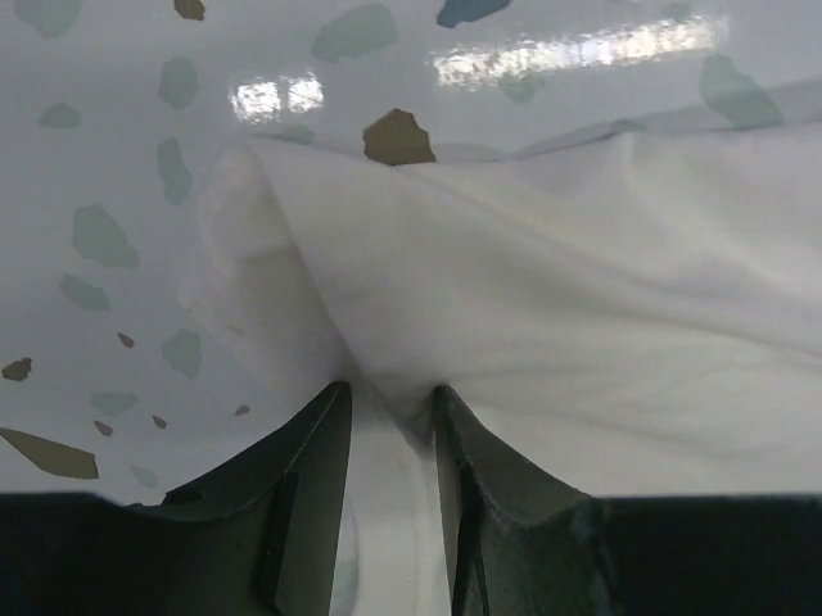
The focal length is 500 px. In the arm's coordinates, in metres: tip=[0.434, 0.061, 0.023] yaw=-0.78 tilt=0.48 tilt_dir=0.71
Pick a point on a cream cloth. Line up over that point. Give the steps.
Cream cloth: at (578, 322)
Going straight down, the gripper lands at: (391, 381)
Error right in the picture ~ 0.057 m
Error up in the picture ~ 0.019 m
Picture right, in the arm's axes = (cos(yaw), sin(yaw)) = (cos(-0.78), sin(-0.78)) = (0.711, -0.703)
Picture up, in the arm's axes = (-sin(yaw), cos(yaw)) = (0.703, 0.711)
Move = error right * picture right + error up * picture up = 0.057 * (0.711, -0.703) + 0.019 * (0.703, 0.711) = (0.054, -0.027) m
New position = tip + move = (0.434, 0.061) + (0.054, -0.027) = (0.488, 0.034) m
Length of the move = sqrt(0.054**2 + (-0.027)**2) = 0.060 m
Lined up already (within 0.02 m)? 0.060 >= 0.02, so no
